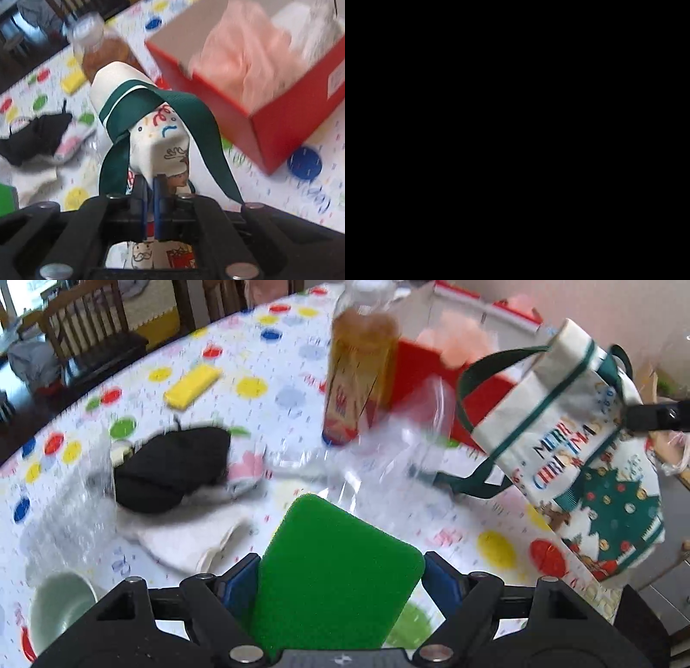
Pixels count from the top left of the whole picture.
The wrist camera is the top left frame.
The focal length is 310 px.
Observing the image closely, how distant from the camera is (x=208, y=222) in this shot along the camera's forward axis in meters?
0.084

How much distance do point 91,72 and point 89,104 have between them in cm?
21.3

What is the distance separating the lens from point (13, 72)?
8.898ft

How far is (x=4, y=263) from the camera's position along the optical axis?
0.056 meters

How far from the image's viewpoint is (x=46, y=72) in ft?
2.272

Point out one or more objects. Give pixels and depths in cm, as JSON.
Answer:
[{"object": "red box", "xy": [318, 90], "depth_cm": 28.0}]

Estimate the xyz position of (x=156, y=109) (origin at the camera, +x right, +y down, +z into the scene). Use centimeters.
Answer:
(-0.7, -1.3, 13.5)

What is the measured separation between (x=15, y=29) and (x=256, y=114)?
365.1 centimetres

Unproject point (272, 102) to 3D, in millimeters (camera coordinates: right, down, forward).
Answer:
(82, -29, 249)

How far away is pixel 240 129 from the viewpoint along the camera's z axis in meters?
0.292

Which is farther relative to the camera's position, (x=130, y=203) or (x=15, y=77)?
(x=15, y=77)

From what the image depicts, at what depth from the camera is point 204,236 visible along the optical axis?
7.8 cm

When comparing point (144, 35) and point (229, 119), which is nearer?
point (229, 119)

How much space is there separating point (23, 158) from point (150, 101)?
14.54 inches

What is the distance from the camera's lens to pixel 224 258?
65mm

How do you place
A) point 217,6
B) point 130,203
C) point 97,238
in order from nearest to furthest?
point 97,238
point 130,203
point 217,6

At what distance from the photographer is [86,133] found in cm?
47.3

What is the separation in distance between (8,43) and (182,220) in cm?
337.1
